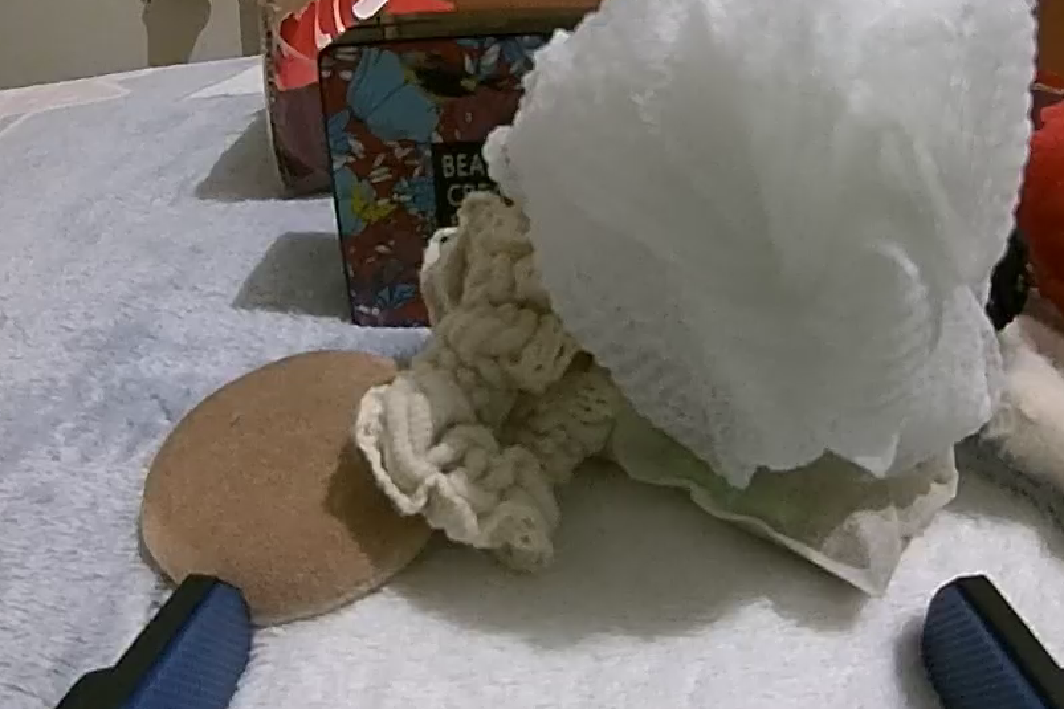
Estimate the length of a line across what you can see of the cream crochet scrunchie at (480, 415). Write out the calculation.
True size ≈ 3.3 cm
Edges: (424, 344), (615, 426)
Size in the image = √((615 − 424)² + (426 − 344)²) = 208 px
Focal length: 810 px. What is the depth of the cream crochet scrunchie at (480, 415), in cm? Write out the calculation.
Distance from the camera = focal length × true size ÷ size in the image = 810 × 3.3 ÷ 208 = 12.9 cm
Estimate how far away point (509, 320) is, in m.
0.12
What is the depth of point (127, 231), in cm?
22.8
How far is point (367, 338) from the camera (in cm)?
17.7
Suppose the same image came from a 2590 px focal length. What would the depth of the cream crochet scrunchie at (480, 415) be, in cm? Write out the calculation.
Distance from the camera = focal length × true size ÷ size in the image = 2590 × 3.3 ÷ 208 = 41.1 cm
